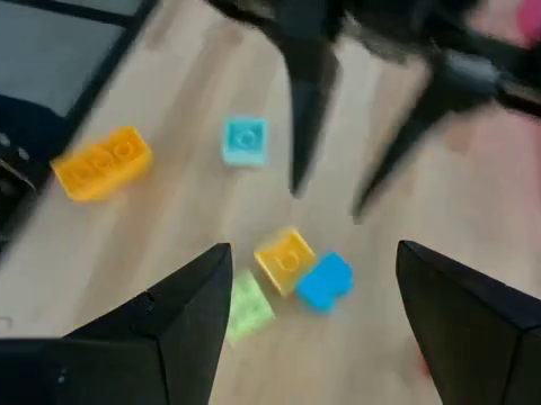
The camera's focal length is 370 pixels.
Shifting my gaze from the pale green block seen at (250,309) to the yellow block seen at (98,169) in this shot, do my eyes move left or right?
left
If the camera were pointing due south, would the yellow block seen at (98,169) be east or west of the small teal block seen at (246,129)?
east
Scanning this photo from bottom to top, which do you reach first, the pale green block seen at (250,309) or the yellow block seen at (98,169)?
the pale green block
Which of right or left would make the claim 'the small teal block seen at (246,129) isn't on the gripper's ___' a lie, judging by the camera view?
left
